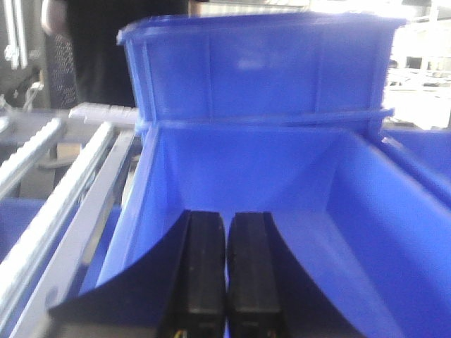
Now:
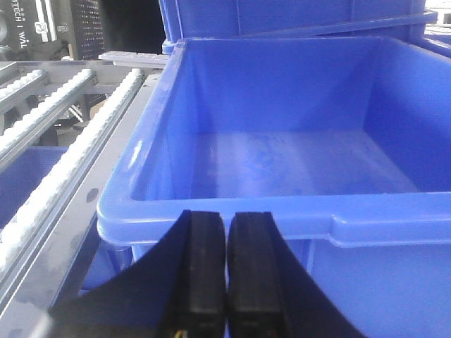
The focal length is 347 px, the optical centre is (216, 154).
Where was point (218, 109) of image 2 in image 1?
[187, 187]
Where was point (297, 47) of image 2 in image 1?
[266, 135]
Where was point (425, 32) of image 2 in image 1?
[383, 127]
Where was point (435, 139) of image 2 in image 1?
[390, 246]
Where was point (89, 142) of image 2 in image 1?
[53, 216]
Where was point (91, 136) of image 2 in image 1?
[56, 209]
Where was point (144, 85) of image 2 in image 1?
[116, 145]
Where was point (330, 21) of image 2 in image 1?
[296, 112]
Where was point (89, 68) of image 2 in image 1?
[60, 117]
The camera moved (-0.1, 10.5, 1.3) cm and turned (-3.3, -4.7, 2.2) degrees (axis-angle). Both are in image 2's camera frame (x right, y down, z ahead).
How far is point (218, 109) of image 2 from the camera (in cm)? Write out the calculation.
Match in image 1: (187, 187)
Lens distortion: small
Corrected for the turn = (187, 187) rotated by (3.3, 4.7, -2.2) degrees = (216, 167)
Shift in y = 167 − 109 = 58 px
Pixels from centre = 167 − 154 = 13 px
Depth = (focal length × move down − pixels from centre × move ahead) / shift = (347 × 10.5 − 13 × 1.3) / 58 = (3643.5 − 16.9) / 58 = 3626.6 / 58 = 62.5 cm
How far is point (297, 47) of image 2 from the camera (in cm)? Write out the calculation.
Match in image 1: (266, 135)
Lens distortion: small
Corrected for the turn = (266, 135) rotated by (3.3, 4.7, -2.2) degrees = (295, 112)
Shift in y = 112 − 47 = 65 px
Pixels from centre = 112 − 154 = -42 px
Depth = (focal length × move down − pixels from centre × move ahead) / shift = (347 × 10.5 − (-42) × 1.3) / 65 = (3643.5 − (-54.6)) / 65 = 3698.1 / 65 = 56.9 cm
